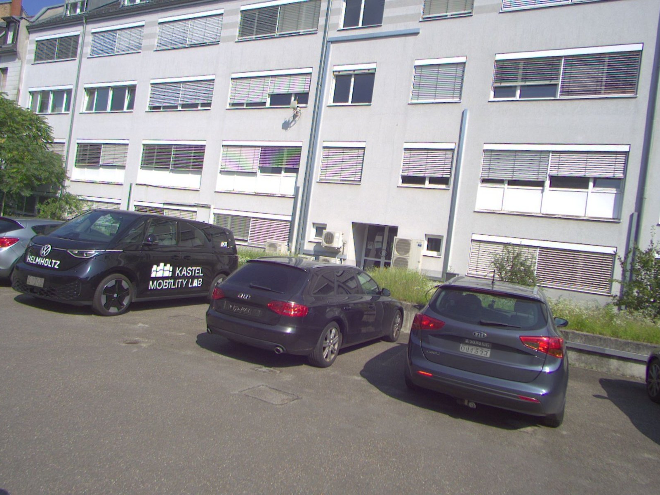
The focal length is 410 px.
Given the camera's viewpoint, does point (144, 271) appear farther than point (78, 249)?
Yes

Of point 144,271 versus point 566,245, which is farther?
point 566,245

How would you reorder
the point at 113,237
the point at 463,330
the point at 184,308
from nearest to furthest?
the point at 463,330
the point at 113,237
the point at 184,308

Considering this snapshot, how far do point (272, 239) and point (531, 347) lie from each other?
571 inches

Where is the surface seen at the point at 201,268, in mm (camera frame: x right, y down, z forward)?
(-2893, 463, 9174)

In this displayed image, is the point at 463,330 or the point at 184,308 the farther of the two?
the point at 184,308

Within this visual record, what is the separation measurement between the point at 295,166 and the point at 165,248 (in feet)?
42.0

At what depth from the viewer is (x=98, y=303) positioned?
6929mm

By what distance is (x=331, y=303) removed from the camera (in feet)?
18.7

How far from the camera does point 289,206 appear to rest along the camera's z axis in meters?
17.3

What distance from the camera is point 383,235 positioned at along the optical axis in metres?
20.2

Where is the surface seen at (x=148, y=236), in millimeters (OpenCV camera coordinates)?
(-3435, -187, 7754)

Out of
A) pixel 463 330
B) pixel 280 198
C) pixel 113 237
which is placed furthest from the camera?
pixel 280 198

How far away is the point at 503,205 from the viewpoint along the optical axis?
1397 cm

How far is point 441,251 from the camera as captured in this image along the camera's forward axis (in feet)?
48.4

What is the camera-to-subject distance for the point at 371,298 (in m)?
7.02

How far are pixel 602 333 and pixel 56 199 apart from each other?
76.7 feet

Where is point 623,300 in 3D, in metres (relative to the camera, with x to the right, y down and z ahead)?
(7.94, 1.39, 10.88)

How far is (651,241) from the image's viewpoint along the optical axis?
1203 cm

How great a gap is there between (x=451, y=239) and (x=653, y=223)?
5.89 m

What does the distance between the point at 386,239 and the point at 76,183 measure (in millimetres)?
18005

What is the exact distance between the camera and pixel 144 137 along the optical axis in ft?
69.8

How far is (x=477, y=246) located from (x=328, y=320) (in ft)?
33.4
